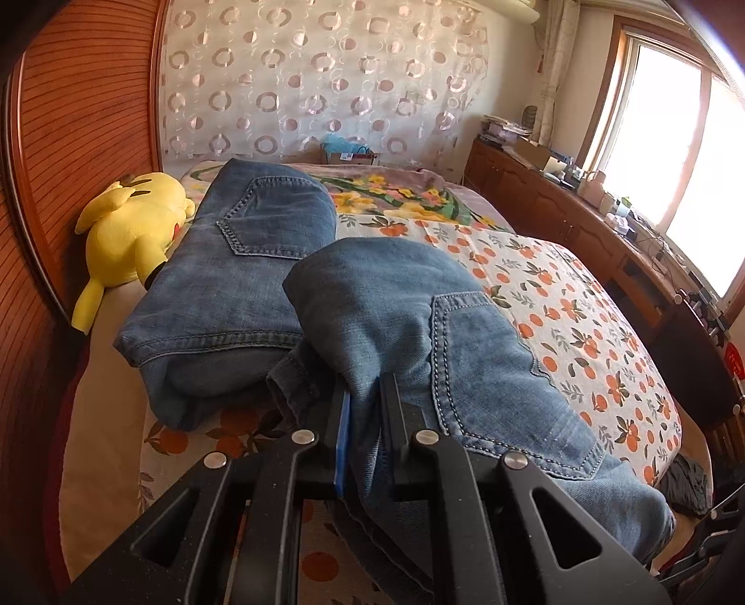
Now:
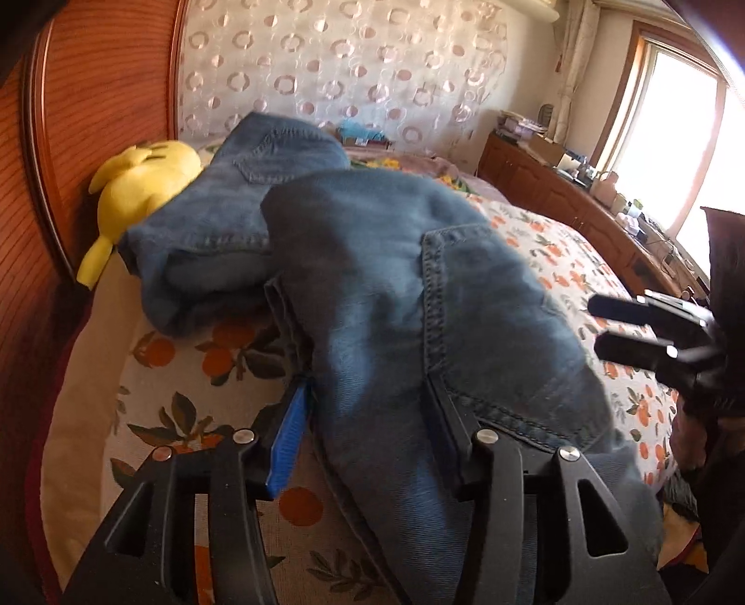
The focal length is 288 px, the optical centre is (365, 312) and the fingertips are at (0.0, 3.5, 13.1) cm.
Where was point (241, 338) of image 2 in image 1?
[247, 425]
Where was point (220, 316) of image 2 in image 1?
[225, 406]
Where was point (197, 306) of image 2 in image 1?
[201, 404]
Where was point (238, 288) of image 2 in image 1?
[238, 389]
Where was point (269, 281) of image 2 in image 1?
[270, 372]
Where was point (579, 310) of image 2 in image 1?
[570, 343]
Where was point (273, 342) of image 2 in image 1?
[276, 427]
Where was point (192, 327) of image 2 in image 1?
[200, 419]
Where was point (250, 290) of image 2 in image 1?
[249, 388]
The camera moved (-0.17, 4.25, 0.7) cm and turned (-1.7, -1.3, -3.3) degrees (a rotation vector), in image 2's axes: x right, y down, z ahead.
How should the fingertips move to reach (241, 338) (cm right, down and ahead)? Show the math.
Same point in image 1: (247, 425)
Lens distortion: too large to triangulate
Depth by eye ≈ 14.2 cm
Right of the camera ≈ -6.6 cm
Down from the camera ≈ 1.4 cm
From the fingertips = (right, down, depth) - fingertips = (-6.6, 1.4, 14.2) - (0.0, 3.5, 13.1) = (-6.6, -2.1, 1.1) cm
Between the fingers? no
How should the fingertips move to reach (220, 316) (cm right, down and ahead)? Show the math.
Same point in image 1: (225, 406)
Lens distortion: too large to triangulate
Depth by eye ≈ 14.5 cm
Right of the camera ≈ -8.0 cm
Down from the camera ≈ 0.2 cm
From the fingertips = (right, down, depth) - fingertips = (-8.0, 0.2, 14.5) - (0.0, 3.5, 13.1) = (-8.0, -3.3, 1.4) cm
Between the fingers? no
